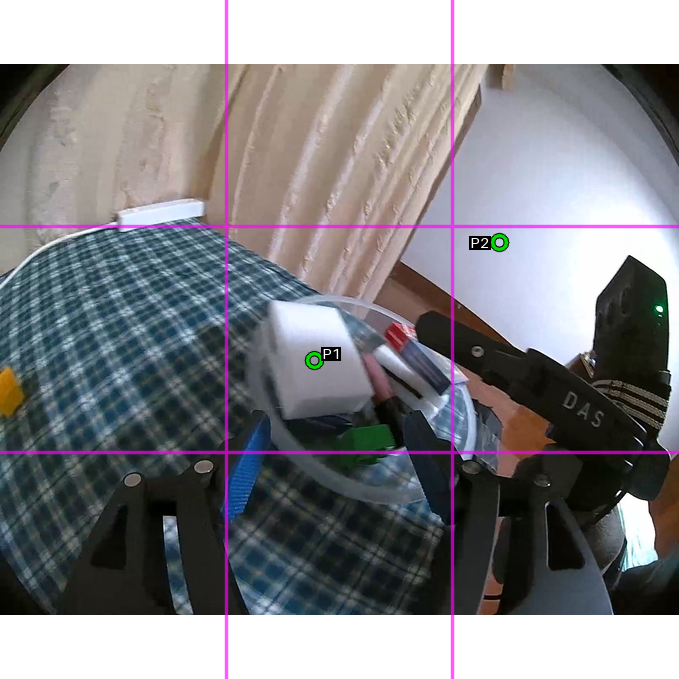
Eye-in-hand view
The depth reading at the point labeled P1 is 16.9 cm.
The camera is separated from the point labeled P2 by 184.3 cm.
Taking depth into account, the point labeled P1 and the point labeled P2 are 241.9 cm apart.
